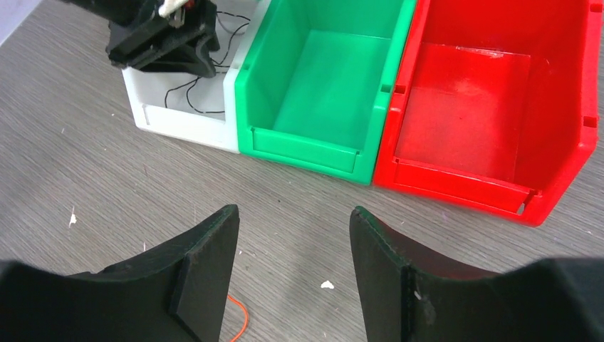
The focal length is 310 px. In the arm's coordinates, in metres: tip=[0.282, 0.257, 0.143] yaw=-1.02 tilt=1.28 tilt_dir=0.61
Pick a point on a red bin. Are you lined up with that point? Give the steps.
Red bin: pixel (489, 138)
Where the gripper would land if lowered straight down: (324, 252)
Gap right in the image ≈ 0.150 m
Gap up in the image ≈ 0.091 m
Image right, in the arm's axes = (cos(yaw), sin(yaw)) = (cos(-1.02), sin(-1.02)) = (0.523, -0.852)
Image up, in the arm's axes = (-sin(yaw), cos(yaw)) = (0.852, 0.523)
Move = gap right × image right + gap up × image up = 0.150 × (0.523, -0.852) + 0.091 × (0.852, 0.523) = (0.156, -0.080) m
New position = tip + move = (0.282, 0.257) + (0.156, -0.080) = (0.438, 0.177) m
Length of the move = √(0.156² + (-0.080)²) = 0.175 m
Lined up (within 0.02 m)? 0.175 ≥ 0.02, so no
